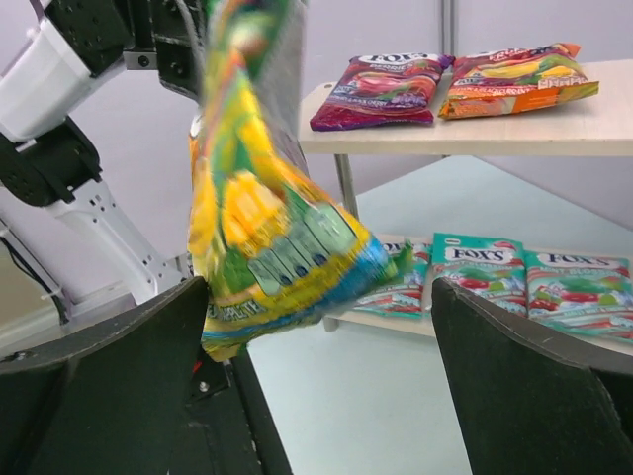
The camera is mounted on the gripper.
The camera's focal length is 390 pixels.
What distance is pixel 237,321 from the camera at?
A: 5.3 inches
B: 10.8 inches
A

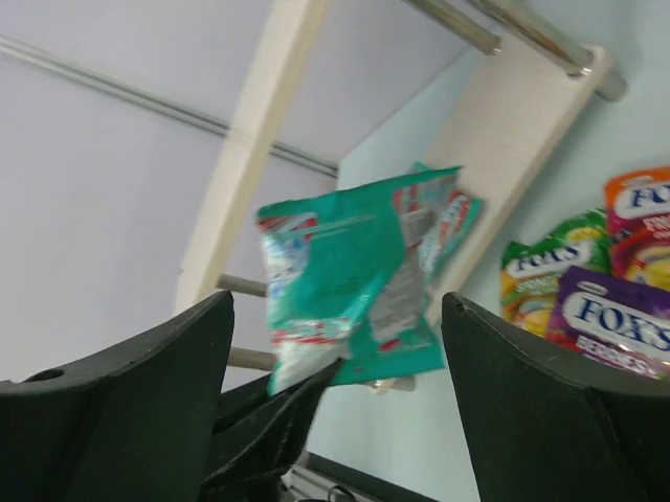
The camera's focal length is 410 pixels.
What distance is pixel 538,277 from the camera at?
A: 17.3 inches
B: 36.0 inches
A

